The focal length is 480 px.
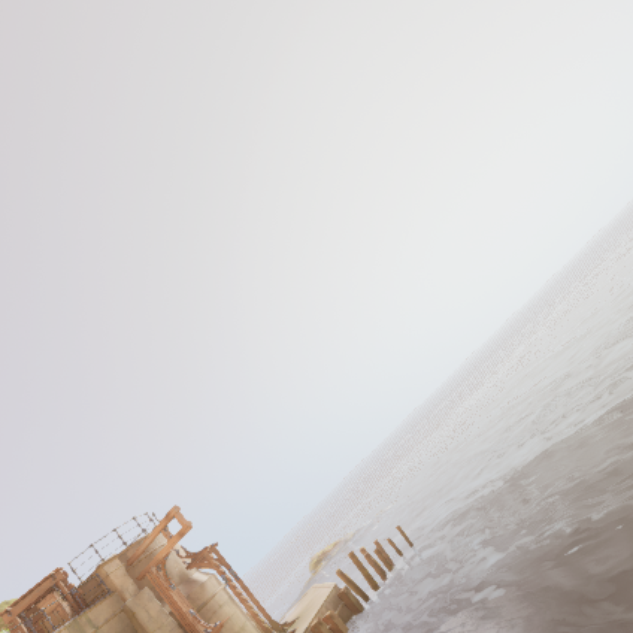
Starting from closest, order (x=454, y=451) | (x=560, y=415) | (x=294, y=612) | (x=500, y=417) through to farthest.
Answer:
(x=294, y=612) < (x=560, y=415) < (x=500, y=417) < (x=454, y=451)

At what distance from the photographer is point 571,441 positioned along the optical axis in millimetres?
19952

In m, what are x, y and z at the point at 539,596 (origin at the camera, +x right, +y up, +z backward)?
(5.71, -7.19, -11.66)

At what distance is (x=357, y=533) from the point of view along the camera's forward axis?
44260mm

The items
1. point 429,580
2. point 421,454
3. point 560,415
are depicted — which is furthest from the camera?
point 421,454

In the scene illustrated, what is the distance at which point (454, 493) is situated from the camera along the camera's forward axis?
2951 centimetres

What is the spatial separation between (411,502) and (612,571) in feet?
104

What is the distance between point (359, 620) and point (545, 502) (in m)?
9.49

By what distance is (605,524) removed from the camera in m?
12.1

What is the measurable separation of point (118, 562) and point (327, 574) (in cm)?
2815

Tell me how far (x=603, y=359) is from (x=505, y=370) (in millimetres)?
46802

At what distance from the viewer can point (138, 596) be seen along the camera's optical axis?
1725 cm

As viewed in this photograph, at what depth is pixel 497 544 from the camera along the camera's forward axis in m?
16.8

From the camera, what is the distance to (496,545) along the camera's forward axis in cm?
1677

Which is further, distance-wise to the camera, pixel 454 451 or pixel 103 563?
pixel 454 451

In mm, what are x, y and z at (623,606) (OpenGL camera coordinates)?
(5981, -5689, -8866)

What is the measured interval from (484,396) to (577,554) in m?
56.6

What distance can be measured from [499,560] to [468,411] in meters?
53.9

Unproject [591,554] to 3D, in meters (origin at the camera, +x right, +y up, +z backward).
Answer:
(6.85, -5.96, -11.40)

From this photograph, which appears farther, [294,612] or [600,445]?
[294,612]

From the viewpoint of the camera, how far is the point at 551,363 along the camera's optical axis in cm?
4204

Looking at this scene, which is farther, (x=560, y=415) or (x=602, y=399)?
(x=560, y=415)

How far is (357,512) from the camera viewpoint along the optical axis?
73466mm
